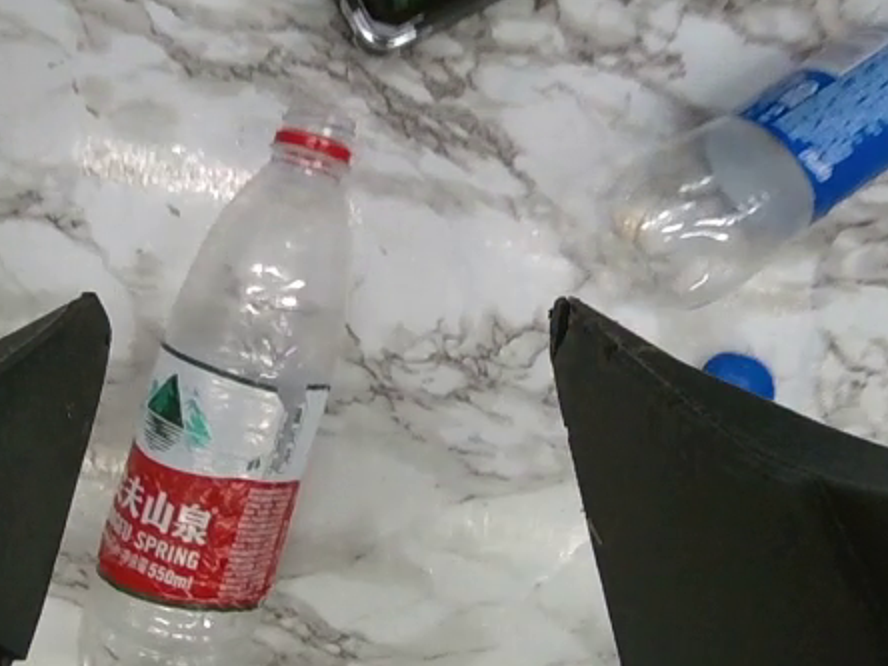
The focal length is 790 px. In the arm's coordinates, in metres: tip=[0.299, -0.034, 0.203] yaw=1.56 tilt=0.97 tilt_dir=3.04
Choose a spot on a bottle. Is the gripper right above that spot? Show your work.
Bottle: pixel (233, 407)
Going straight down, the gripper lands at: (297, 304)
Error right in the picture ~ -0.022 m
Error up in the picture ~ -0.035 m
Picture right, in the arm's axes = (cos(yaw), sin(yaw)) = (cos(1.56), sin(1.56)) = (0.011, 1.000)
Picture up, in the arm's axes = (-sin(yaw), cos(yaw)) = (-1.000, 0.011)
Move = error right * picture right + error up * picture up = -0.022 * (0.011, 1.000) + (-0.035) * (-1.000, 0.011) = (0.035, -0.022) m
Goal = tip + move = (0.299, -0.034) + (0.035, -0.022) = (0.334, -0.056) m
Length of the move = sqrt(0.035**2 + (-0.022)**2) = 0.041 m
Lined up (within 0.02 m)? 0.041 >= 0.02, so no
